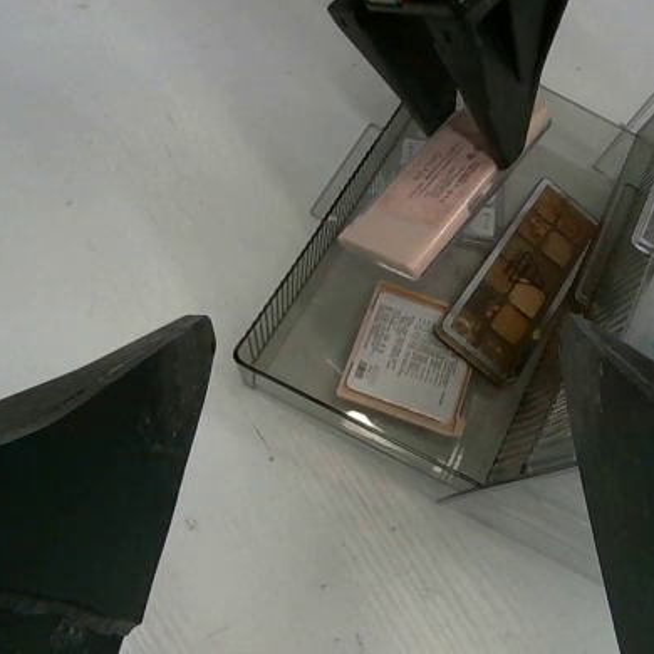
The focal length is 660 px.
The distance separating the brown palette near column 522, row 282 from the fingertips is 24.1 cm.
